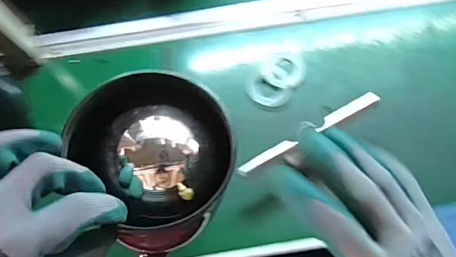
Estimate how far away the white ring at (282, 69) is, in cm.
63.2
